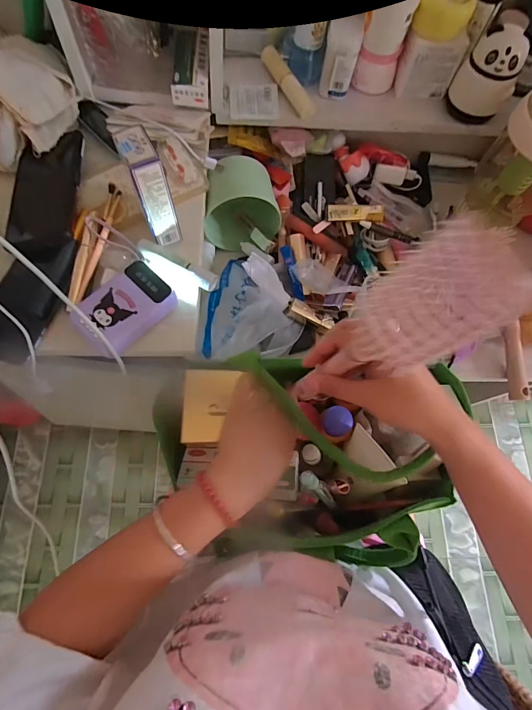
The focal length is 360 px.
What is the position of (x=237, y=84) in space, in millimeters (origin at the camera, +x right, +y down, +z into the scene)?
(-40, -382, 508)

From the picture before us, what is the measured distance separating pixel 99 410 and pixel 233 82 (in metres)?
0.894

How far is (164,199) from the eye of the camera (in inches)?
14.12

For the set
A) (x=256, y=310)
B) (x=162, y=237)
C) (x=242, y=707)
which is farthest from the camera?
(x=256, y=310)

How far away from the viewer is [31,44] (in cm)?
44.5

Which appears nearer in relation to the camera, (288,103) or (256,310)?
(256,310)

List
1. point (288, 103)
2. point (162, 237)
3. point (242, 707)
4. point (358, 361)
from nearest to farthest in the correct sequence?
point (242, 707)
point (358, 361)
point (162, 237)
point (288, 103)

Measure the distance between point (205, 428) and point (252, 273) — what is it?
0.697 feet

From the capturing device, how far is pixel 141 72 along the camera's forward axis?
450 millimetres

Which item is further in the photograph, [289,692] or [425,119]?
[425,119]

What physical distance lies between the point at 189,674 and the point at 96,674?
12.0 centimetres

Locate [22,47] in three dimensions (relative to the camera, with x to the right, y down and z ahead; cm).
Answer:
(-29.3, -36.8, 43.2)

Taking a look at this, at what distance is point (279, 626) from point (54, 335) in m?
0.343

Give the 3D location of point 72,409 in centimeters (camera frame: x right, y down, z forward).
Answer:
(-54.4, 15.3, 101.1)

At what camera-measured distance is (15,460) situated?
1.016m

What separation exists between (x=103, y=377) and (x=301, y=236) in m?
0.812

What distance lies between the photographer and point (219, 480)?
0.327m

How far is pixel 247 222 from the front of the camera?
1.779 feet

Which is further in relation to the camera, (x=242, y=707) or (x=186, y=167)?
(x=186, y=167)

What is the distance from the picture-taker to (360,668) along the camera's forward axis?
0.200 m

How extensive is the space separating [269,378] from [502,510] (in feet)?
0.757

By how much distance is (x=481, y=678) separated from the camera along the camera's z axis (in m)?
0.385

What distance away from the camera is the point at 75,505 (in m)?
1.010
